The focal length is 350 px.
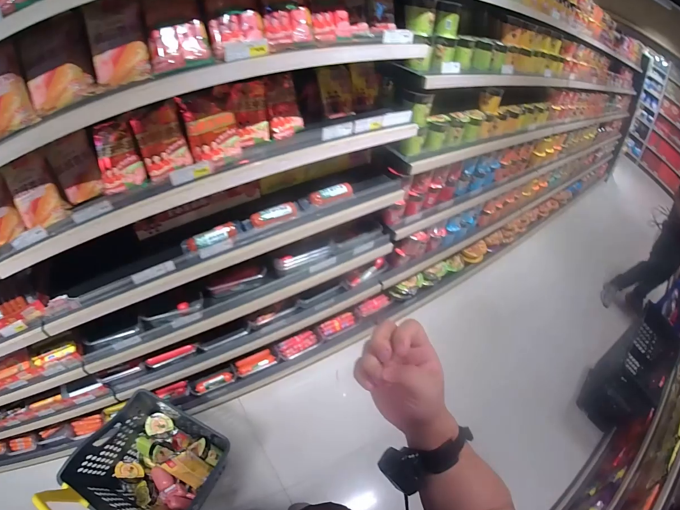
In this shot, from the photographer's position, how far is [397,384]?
0.318 metres

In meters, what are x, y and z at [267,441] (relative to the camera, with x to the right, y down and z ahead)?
(-0.277, 0.794, 1.291)

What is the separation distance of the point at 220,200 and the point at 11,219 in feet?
1.895

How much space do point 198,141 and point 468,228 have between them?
1435 mm

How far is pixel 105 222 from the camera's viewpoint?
1.926 feet

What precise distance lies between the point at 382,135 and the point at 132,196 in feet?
2.133

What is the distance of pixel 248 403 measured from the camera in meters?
1.369

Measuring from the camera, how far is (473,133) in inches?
47.51

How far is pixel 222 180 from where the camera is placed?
2.295 feet

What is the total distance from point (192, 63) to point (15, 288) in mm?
703

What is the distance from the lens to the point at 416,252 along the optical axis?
1522 mm

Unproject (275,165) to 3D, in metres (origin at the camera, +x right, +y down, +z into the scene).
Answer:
(-0.140, -0.202, 0.747)

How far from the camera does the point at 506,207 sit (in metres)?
1.855

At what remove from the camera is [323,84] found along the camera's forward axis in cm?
87.3

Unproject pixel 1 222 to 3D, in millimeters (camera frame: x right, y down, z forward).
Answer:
(-718, -75, 471)

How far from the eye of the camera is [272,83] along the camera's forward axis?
2.487ft
